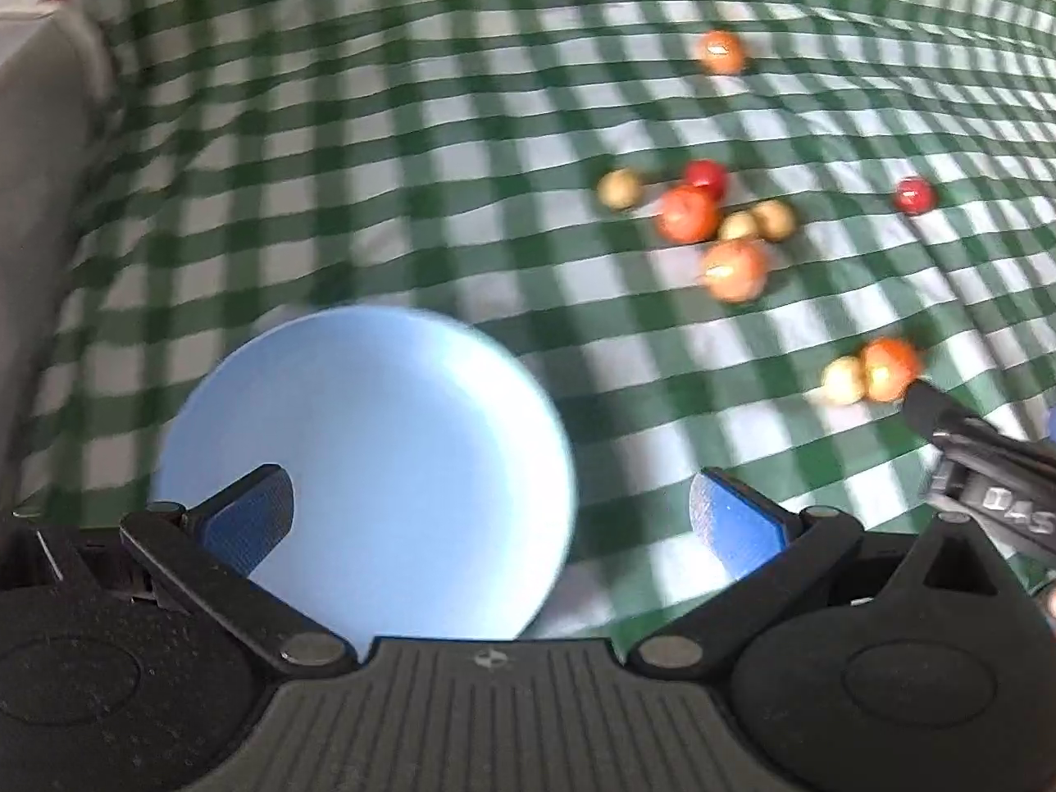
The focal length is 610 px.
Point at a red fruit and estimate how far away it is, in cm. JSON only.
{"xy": [706, 175], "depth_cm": 37.9}
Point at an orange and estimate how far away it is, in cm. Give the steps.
Location: (738, 263)
Opposite edges: (735, 239), (735, 302)
Span in pixels = 302 - 239 = 63 px
Actual span ≈ 3.6 cm
Depth = focal length · actual span / span in pixels = 610 · 3.6 / 63 = 34.9 cm
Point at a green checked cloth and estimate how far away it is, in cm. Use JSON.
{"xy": [391, 15], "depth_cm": 49.7}
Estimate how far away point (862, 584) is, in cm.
8.0
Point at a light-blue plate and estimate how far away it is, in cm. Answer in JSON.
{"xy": [423, 452], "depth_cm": 29.3}
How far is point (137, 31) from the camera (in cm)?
44.2
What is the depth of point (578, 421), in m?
0.31
